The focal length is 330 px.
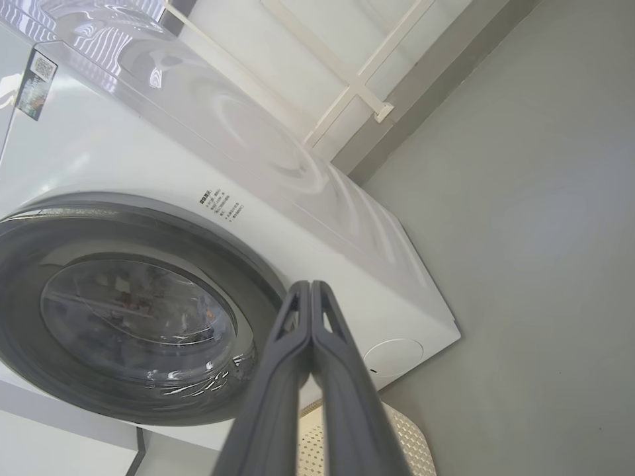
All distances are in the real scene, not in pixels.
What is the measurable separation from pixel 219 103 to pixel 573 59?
2.452 feet

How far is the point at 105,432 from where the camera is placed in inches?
58.39

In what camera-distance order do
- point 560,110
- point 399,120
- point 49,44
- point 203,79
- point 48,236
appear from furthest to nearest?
point 399,120
point 560,110
point 203,79
point 48,236
point 49,44

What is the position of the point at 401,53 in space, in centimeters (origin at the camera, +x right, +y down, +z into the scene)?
(28.8, -63.7, 111.6)

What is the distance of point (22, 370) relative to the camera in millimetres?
478

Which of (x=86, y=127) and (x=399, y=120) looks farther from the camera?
(x=399, y=120)

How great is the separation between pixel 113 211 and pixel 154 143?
0.09m

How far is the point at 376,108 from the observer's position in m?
1.08

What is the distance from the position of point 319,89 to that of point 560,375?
3.281 ft

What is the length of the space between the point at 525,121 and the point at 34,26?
0.85 meters

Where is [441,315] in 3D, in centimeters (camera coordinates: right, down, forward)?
(19.9, 12.6, 53.1)

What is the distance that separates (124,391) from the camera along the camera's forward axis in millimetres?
550

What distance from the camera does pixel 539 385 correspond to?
42.8 cm

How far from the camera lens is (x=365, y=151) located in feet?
3.59

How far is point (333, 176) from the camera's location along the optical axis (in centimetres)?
67.7

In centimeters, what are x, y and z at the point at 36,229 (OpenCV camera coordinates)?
(-32.2, -1.0, 34.4)

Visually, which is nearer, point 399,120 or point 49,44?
point 49,44

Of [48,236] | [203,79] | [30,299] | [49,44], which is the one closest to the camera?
[49,44]

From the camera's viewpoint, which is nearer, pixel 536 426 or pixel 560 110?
pixel 536 426

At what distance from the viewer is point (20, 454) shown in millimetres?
1316

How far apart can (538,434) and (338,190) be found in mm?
466

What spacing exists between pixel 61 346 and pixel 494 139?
37.81 inches

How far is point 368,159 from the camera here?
3.578 feet
